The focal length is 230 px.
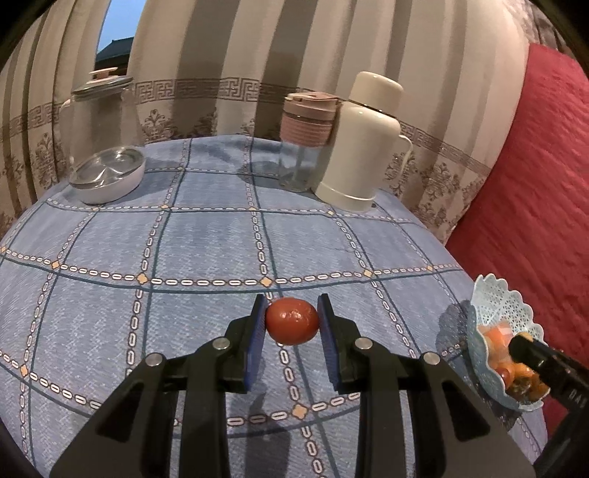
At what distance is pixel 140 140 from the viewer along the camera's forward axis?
337 millimetres

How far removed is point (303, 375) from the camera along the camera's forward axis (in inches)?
6.21

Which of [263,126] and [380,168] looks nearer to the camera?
[380,168]

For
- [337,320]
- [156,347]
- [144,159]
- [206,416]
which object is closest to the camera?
[206,416]

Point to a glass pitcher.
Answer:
(106, 174)

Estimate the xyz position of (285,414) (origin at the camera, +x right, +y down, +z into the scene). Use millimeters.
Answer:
(-5, 125, 129)

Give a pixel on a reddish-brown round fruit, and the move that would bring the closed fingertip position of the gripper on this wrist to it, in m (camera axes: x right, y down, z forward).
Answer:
(291,321), offset (0.000, 0.005, -0.022)

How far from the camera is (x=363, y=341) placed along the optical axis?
0.078 metres

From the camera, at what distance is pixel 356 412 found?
0.446 feet

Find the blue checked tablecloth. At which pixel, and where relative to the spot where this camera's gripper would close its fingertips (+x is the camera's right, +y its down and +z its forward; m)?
(206, 242), offset (-0.096, -0.035, 0.113)

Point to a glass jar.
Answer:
(99,110)

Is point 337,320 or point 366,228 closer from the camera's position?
point 337,320

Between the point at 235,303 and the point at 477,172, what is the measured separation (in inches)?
41.79

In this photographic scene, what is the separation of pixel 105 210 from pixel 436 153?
0.887 m

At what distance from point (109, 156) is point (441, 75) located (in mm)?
881

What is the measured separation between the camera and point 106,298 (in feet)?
0.511

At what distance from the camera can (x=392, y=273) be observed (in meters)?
0.275

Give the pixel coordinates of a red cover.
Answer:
(534, 184)

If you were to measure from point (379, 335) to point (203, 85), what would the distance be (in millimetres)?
560

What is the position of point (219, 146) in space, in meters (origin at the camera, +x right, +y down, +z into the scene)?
(-0.143, -0.190, 0.405)

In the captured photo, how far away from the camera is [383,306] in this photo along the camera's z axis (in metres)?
0.229

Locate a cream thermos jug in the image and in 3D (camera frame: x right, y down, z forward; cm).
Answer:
(362, 147), at (11.2, -15.1, 32.4)

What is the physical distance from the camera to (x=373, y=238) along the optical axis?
325mm
